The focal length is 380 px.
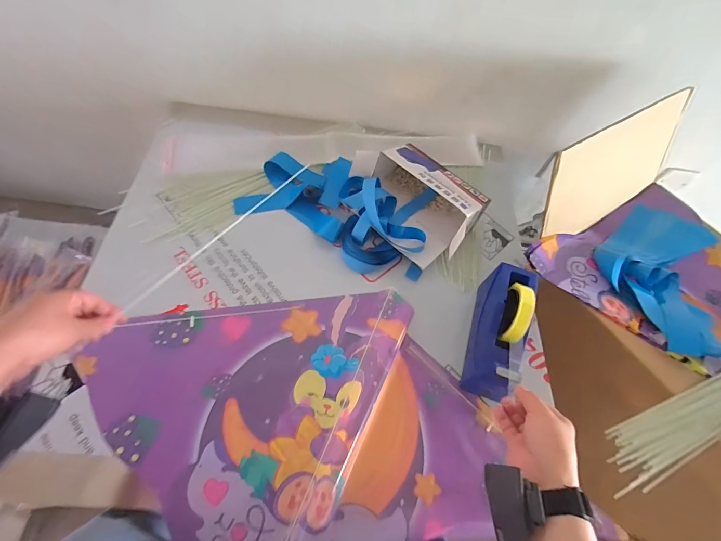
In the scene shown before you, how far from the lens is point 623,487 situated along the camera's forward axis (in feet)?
1.654

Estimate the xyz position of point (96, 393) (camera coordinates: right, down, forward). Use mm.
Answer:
(-376, 176, 540)

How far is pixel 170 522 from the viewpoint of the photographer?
479 mm

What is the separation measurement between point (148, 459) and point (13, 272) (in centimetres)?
75.4

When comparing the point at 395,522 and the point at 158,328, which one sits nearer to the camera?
the point at 395,522

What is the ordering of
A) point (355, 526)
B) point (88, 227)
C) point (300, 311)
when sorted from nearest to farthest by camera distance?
point (355, 526), point (300, 311), point (88, 227)

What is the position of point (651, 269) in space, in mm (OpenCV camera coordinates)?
(540, -1, 702)

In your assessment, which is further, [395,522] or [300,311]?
[300,311]

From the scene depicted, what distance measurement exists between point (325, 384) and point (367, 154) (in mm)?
432

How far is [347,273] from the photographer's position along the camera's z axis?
2.259 ft

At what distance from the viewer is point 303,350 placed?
60.5 centimetres

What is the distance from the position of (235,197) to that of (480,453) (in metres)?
0.615

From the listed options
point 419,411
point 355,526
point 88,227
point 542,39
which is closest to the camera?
point 355,526

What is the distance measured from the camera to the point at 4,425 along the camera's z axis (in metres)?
0.320

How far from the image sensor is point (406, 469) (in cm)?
53.8

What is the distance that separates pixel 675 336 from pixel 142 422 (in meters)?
0.848

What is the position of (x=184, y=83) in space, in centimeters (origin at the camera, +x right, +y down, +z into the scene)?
(-44.4, -47.0, 95.4)

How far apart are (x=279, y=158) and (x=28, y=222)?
736 millimetres

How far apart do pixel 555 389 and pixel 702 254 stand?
0.434 m

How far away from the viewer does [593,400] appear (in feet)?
2.065

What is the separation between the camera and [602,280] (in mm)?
692

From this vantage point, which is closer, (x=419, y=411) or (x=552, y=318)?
(x=419, y=411)

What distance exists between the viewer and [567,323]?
0.660 m
